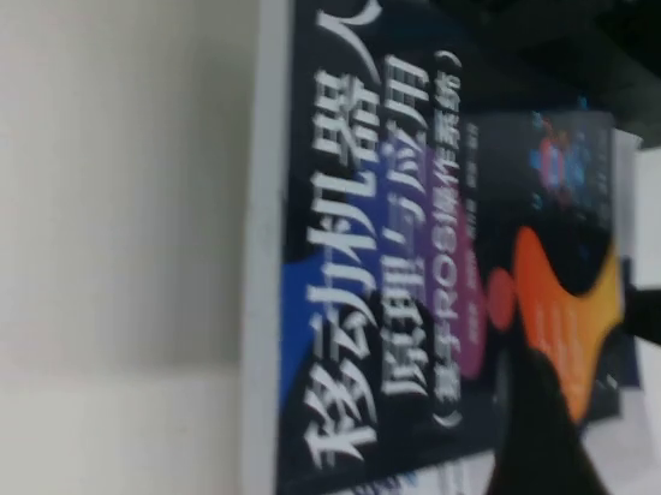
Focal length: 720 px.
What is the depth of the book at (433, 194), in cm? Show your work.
Physical span ≈ 16.4 cm
Endpoints: (428, 467), (437, 11)
Span in the image = √((437 - 428)² + (467 - 11)²) = 456 px
Distance from the camera = focal length · physical span / span in the image = 720 · 16.4 / 456 = 25.9 cm
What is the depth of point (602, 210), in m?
0.382
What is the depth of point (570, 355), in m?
0.338
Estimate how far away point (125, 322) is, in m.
0.241
